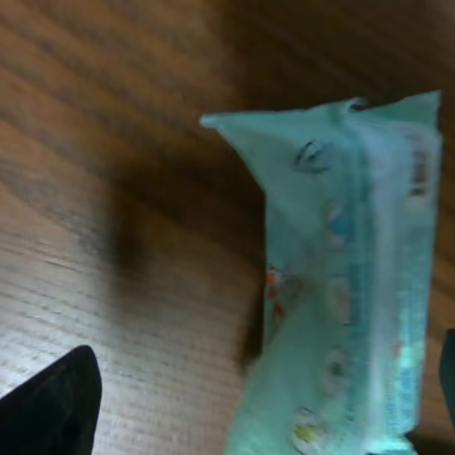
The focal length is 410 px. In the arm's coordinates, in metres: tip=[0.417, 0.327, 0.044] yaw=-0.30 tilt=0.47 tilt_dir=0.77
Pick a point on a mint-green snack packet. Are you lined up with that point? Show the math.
Mint-green snack packet: at (343, 158)
Going straight down, the gripper lands at: (227, 325)
Gap right in the picture ≈ 0.021 m
Gap up in the picture ≈ 0.051 m
Picture right, in the arm's axes = (cos(yaw), sin(yaw)) = (cos(-0.30), sin(-0.30)) = (0.955, -0.296)
Picture up, in the arm's axes = (-sin(yaw), cos(yaw)) = (0.296, 0.955)
Move = gap right × picture right + gap up × picture up = 0.021 × (0.955, -0.296) + 0.051 × (0.296, 0.955) = (0.035, 0.042) m
Goal = tip + move = (0.417, 0.327) + (0.035, 0.042) = (0.452, 0.369) m
Length of the move = √(0.035² + 0.042²) = 0.055 m
Lined up (within 0.02 m)? 0.055 ≥ 0.02, so no
